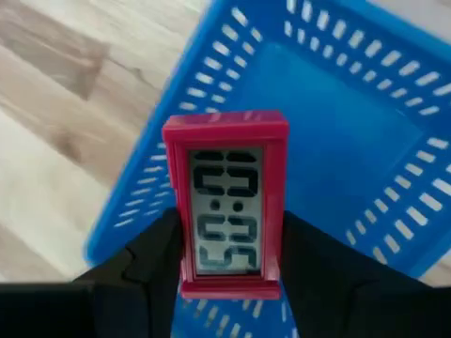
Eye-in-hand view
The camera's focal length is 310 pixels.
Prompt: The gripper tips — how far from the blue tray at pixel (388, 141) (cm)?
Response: about 9.4 cm

